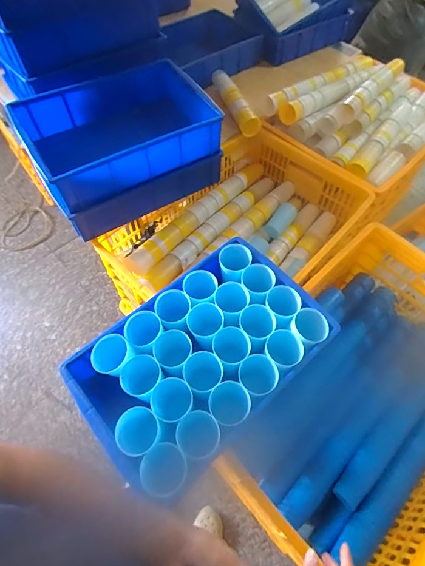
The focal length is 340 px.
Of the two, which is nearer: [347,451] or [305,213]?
[347,451]

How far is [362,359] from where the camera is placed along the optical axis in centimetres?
84.8

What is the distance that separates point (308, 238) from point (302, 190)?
6.85 inches

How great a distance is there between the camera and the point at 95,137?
32.14 inches

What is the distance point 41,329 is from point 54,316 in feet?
0.22

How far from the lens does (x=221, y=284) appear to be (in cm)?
62.2

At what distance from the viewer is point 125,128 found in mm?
812

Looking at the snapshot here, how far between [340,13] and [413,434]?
1317 mm

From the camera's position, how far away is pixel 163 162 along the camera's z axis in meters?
0.72

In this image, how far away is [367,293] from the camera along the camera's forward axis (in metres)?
0.94

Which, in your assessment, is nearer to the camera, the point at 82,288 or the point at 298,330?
the point at 298,330

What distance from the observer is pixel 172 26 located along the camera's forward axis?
1.05m

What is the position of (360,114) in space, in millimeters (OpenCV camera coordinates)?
(428, -487, 917)

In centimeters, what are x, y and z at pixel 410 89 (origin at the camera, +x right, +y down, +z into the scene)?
(69.6, -68.0, 110.1)

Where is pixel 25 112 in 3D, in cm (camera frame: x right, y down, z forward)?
(-40.0, -36.9, 73.0)

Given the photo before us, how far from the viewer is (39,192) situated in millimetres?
1728

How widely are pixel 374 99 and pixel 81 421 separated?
1.48 m

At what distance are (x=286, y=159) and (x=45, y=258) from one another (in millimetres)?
1184

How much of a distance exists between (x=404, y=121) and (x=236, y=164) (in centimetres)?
52.9

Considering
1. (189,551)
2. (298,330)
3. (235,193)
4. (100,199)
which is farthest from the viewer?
(235,193)

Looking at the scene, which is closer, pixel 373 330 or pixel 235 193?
pixel 373 330

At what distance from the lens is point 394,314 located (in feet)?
2.97

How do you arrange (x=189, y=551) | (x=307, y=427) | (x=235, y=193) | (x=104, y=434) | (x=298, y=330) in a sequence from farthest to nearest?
(x=235, y=193), (x=307, y=427), (x=298, y=330), (x=104, y=434), (x=189, y=551)
